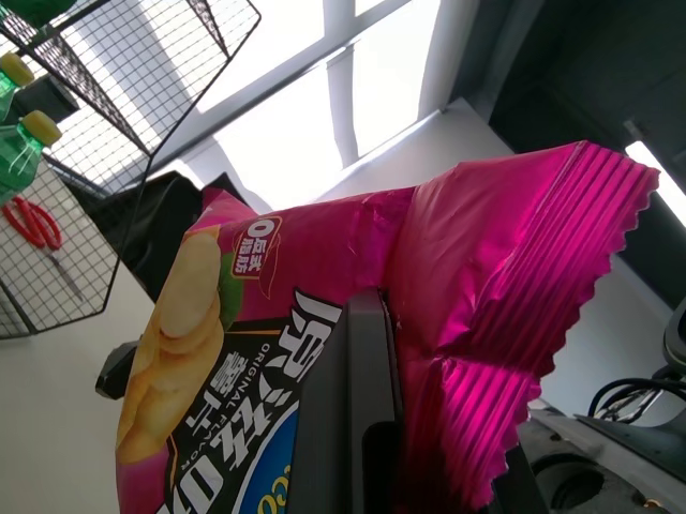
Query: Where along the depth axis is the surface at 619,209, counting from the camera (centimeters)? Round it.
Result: 6
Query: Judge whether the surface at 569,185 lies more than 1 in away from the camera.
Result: yep
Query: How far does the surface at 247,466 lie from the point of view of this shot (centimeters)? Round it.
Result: 11
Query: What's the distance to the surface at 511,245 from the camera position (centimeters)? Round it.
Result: 6
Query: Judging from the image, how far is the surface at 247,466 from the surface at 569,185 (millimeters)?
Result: 100
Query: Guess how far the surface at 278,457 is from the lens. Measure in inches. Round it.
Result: 4
